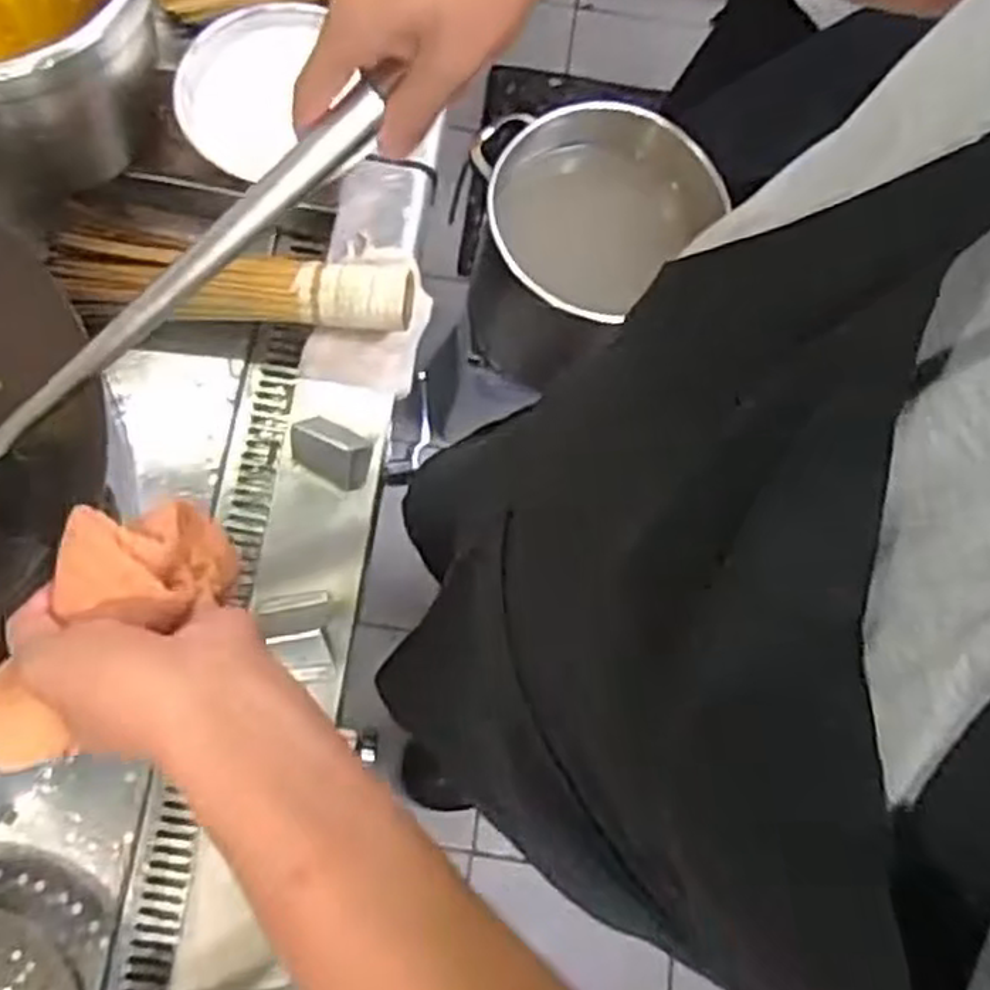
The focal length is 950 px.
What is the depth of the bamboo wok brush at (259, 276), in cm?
77.1
